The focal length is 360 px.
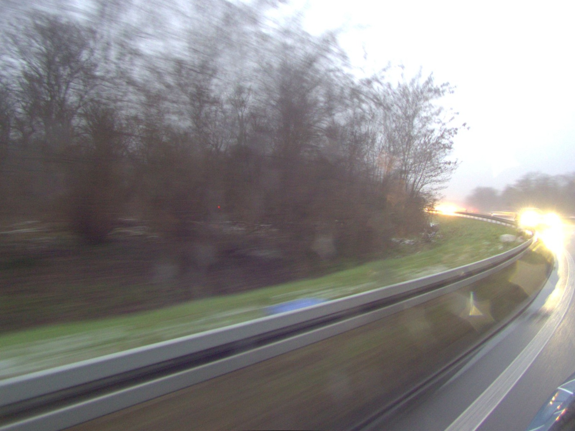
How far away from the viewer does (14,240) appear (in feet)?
43.2

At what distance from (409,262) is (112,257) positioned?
8.37m

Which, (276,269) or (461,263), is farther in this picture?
(276,269)

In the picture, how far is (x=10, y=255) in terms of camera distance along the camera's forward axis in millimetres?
10427

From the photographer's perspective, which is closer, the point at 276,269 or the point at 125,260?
the point at 125,260

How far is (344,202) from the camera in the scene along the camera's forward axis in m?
15.6

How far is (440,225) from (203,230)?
30.9 m

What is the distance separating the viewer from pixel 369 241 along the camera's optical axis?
56.8 ft

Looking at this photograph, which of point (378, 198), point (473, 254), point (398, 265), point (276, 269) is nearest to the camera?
point (398, 265)

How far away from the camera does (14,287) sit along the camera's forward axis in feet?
24.8

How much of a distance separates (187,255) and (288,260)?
3454mm

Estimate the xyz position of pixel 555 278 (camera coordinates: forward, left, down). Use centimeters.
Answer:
(831, -616, 138)

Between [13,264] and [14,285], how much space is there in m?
0.85

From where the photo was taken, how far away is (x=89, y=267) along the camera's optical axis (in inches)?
375

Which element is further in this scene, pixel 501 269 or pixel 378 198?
pixel 378 198

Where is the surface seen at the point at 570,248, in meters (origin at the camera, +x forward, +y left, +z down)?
(14.80, -11.60, 1.30)

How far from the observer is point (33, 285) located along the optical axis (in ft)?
26.0

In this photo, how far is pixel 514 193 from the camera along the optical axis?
32.1 ft

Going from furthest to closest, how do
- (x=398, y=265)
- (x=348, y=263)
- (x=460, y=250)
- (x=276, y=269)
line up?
1. (x=348, y=263)
2. (x=276, y=269)
3. (x=460, y=250)
4. (x=398, y=265)

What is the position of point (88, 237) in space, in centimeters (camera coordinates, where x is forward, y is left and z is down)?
(1147, 643, 67)

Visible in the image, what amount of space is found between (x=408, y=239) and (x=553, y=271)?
14307 millimetres

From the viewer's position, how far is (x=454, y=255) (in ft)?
27.0

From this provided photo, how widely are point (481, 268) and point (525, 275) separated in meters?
2.45
